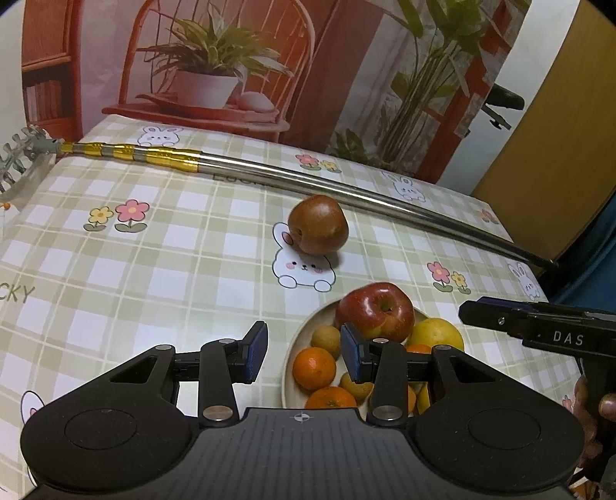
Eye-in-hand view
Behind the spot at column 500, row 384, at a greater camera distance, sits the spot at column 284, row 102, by 54cm.
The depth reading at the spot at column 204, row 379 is 8cm.
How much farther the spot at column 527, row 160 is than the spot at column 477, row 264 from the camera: 10cm.
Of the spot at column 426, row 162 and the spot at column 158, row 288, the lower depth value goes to the spot at column 158, row 288.
